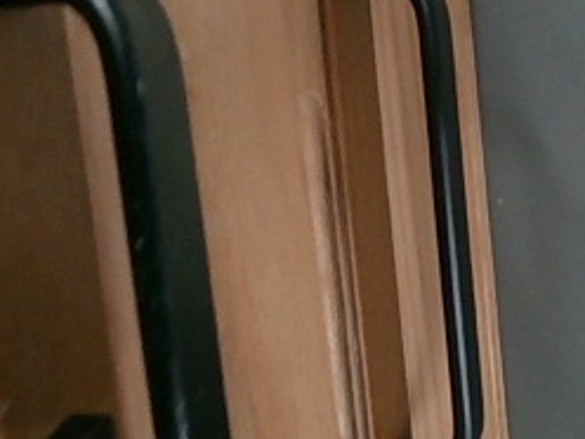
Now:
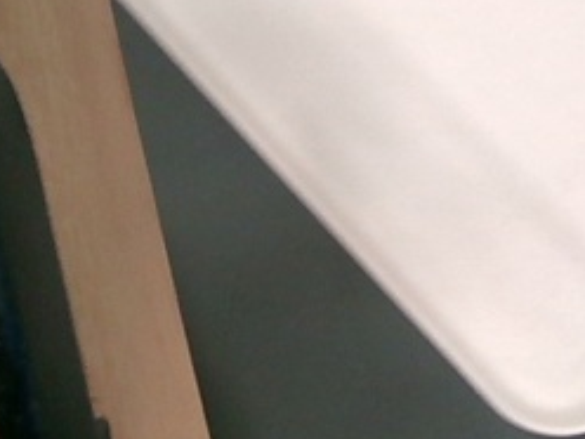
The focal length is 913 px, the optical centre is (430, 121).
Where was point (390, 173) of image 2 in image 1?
out of view
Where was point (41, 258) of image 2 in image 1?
on the gripper
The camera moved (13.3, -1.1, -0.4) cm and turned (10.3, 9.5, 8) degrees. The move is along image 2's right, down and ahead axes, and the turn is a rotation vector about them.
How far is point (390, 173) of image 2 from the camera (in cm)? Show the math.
In image 1: out of view, so can't triangulate
Depth by eye ≈ 38.1 cm
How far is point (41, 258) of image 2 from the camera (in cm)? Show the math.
In image 1: it moves with the camera, so can't triangulate
Depth by eye ≈ 11.9 cm
